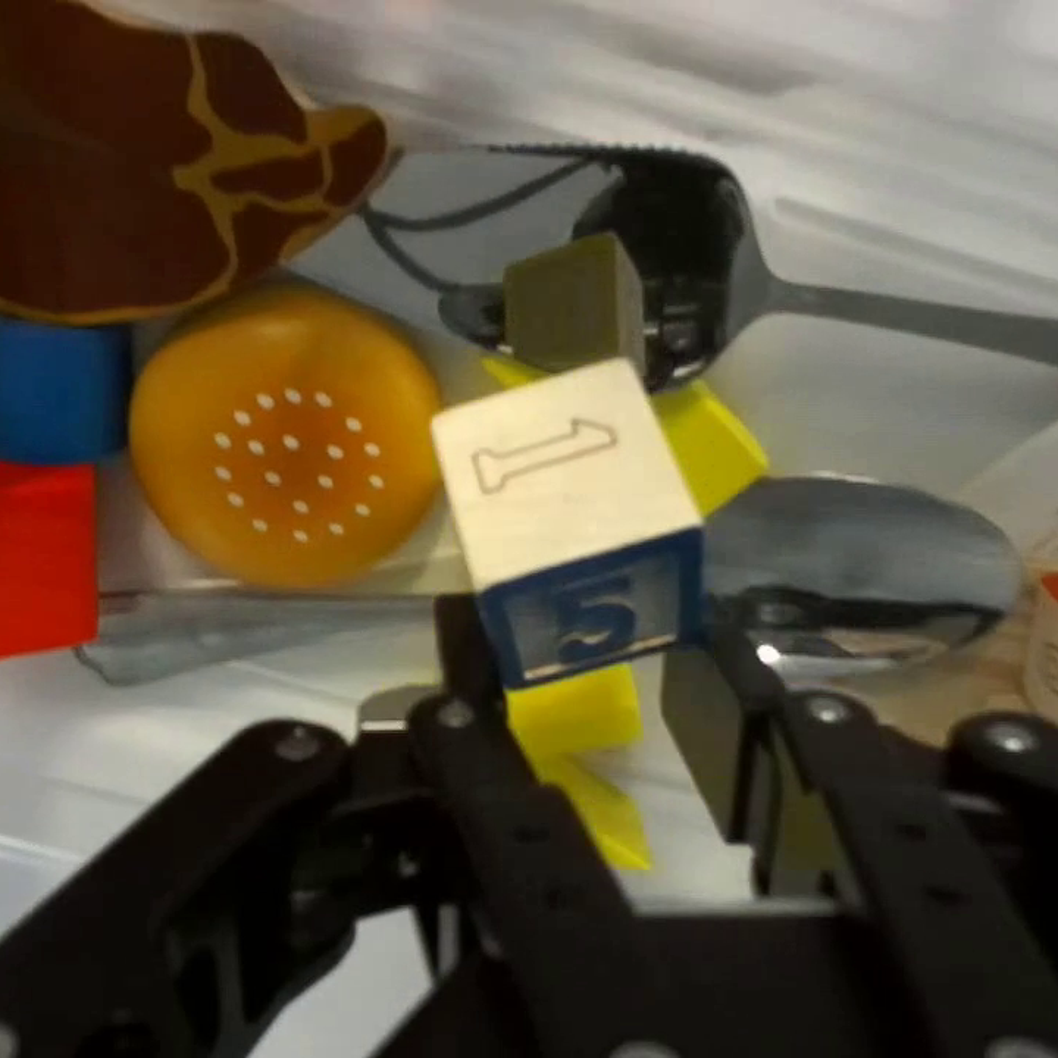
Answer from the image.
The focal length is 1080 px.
In reality, the small wooden block at column 578, row 519 is 30 mm wide.
From where the picture was taken, the small wooden block at column 578, row 519 is about 139 mm away.
